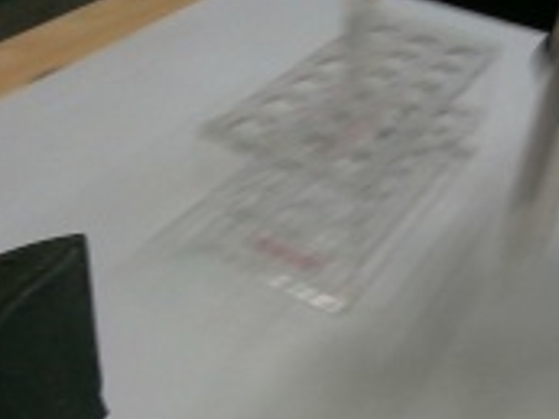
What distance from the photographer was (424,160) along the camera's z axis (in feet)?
1.35

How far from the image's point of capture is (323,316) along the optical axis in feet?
1.05

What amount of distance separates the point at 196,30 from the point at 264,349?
0.32 metres

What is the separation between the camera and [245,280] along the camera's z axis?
33.8 centimetres

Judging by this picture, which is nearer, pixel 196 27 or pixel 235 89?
pixel 235 89

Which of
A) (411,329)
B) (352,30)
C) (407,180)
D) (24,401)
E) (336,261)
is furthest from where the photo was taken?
(407,180)

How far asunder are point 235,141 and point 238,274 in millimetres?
71

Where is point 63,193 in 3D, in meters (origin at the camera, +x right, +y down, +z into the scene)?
(-0.113, -0.008, 0.389)

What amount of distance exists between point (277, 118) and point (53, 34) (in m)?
0.33

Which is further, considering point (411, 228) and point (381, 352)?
point (411, 228)

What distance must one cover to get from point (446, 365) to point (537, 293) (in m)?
0.07

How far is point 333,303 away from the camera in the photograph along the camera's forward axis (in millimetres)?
324

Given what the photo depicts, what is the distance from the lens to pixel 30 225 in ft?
1.21

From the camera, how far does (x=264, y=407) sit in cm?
28.0

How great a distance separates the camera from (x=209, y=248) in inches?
13.97

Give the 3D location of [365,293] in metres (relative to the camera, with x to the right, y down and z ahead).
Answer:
(0.041, 0.040, 0.330)

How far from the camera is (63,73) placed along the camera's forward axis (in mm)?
491

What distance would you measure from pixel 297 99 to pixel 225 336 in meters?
0.11

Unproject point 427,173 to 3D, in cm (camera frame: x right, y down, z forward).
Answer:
(8.6, -2.1, 40.2)

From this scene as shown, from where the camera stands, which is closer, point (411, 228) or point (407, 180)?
point (411, 228)

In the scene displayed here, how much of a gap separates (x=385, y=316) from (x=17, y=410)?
0.26 meters

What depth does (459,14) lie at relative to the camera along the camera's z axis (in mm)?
577

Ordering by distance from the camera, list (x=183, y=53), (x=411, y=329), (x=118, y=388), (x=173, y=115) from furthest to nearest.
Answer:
(x=183, y=53) → (x=173, y=115) → (x=411, y=329) → (x=118, y=388)
